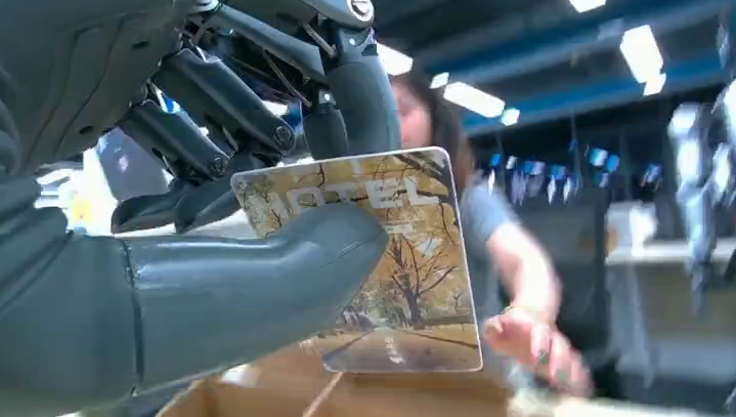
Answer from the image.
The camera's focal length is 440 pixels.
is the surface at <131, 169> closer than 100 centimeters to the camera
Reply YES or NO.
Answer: YES
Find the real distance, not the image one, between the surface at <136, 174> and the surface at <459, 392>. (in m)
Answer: 0.660 meters
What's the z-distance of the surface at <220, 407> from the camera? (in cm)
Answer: 30.1 centimeters
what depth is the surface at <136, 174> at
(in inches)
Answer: 27.6 inches
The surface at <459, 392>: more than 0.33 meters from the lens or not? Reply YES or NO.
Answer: NO
